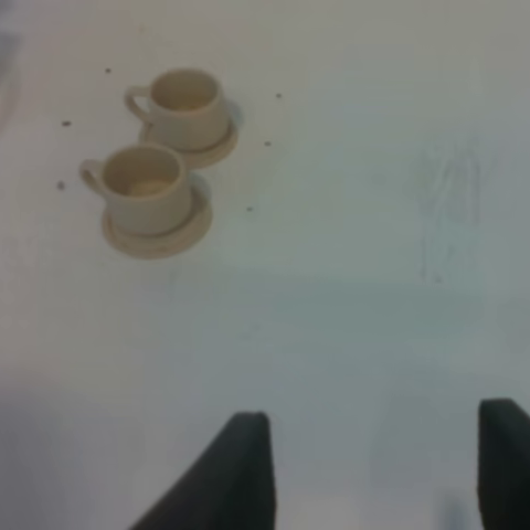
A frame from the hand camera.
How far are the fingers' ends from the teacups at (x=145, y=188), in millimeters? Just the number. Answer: 384
